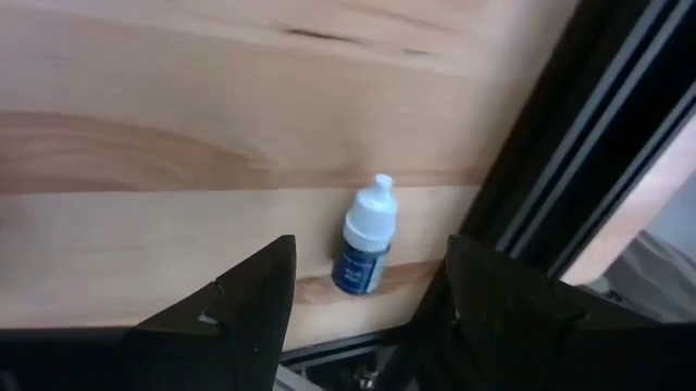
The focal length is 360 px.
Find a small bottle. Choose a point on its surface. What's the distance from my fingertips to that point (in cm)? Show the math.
Where the fingertips would meet: pixel (380, 254), depth ≈ 10.9 cm
Small bottle: pixel (371, 216), depth ≈ 12.0 cm
Forward = object depth - fingertip depth = 12.0 - 10.9 = 1.1 cm
Right of the fingertips ≈ -0.2 cm
Down from the fingertips ≈ -1.1 cm
Straight-line distance = √(forward² + right² + down²) = √(1.1² + (-0.2)² + (-1.1)²) = 1.6 cm
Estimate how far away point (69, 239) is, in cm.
9.8
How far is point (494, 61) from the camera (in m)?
0.116
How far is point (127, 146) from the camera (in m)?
0.089
